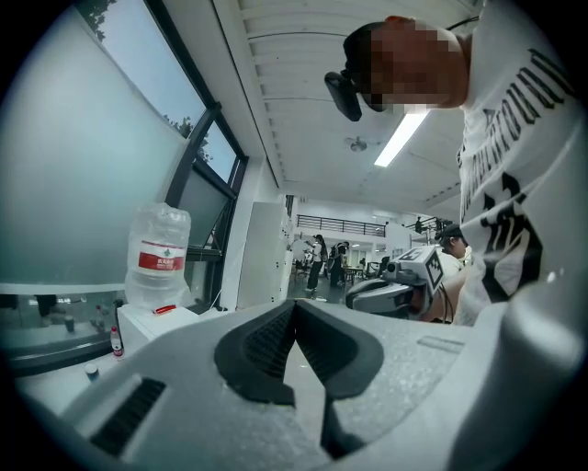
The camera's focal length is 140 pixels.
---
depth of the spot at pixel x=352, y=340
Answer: About 5 cm.
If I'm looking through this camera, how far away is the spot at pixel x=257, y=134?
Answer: About 181 cm.
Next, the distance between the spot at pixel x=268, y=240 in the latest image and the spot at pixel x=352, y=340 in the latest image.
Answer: About 205 cm.
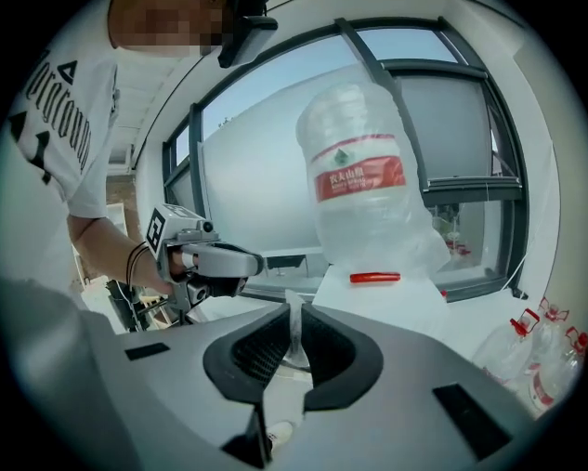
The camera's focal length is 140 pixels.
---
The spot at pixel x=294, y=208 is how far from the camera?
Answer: About 107 cm.
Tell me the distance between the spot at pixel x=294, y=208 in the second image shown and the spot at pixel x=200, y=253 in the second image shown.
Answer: About 96 cm.
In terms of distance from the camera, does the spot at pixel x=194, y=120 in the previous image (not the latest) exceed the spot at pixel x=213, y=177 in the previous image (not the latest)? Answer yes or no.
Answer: No.
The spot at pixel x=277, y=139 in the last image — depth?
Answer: About 105 cm.
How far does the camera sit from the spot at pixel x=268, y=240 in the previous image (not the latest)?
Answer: About 206 cm.
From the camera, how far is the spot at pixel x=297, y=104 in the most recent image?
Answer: About 93 cm.
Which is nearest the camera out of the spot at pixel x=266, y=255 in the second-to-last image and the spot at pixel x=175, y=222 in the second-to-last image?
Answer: The spot at pixel x=175, y=222 in the second-to-last image.
